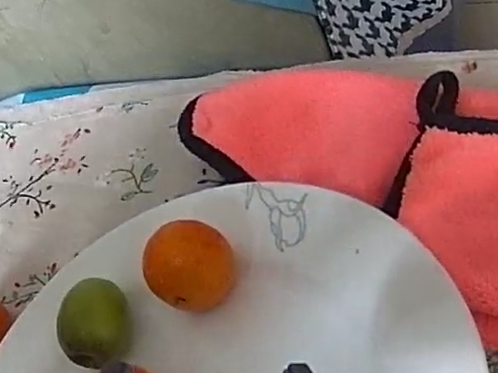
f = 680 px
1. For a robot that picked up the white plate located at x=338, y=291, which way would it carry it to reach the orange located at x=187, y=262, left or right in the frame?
left
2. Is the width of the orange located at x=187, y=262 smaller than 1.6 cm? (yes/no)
no
